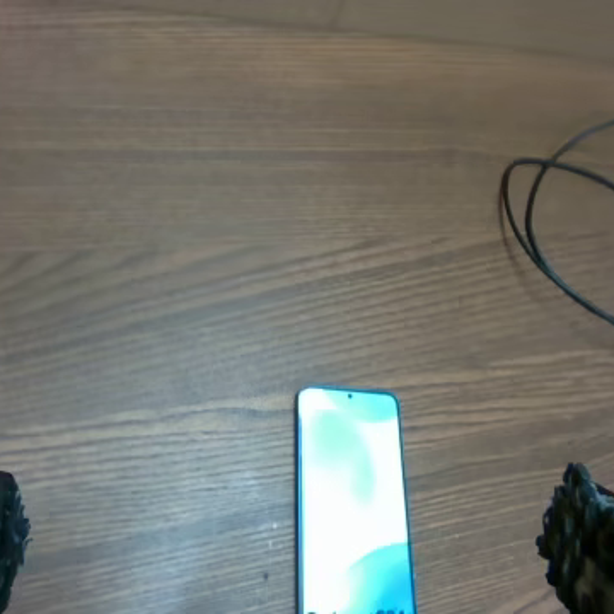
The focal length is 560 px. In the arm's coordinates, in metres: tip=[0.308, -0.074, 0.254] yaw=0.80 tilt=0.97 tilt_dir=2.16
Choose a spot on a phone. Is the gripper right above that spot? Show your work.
Phone: at (357, 580)
Going straight down, the gripper lands at: (157, 567)
Error right in the picture ≈ 0.122 m
Error up in the picture ≈ -0.005 m
Picture right, in the arm's axes = (cos(yaw), sin(yaw)) = (cos(0.80), sin(0.80)) = (0.697, 0.717)
Picture up, in the arm's axes = (-sin(yaw), cos(yaw)) = (-0.717, 0.697)
Move = error right × picture right + error up × picture up = 0.122 × (0.697, 0.717) + (-0.005) × (-0.717, 0.697) = (0.089, 0.084) m
Goal = tip + move = (0.308, -0.074) + (0.089, 0.084) = (0.397, 0.010) m
Length of the move = √(0.089² + 0.084²) = 0.122 m
Lined up (within 0.02 m)? 0.122 ≥ 0.02, so no
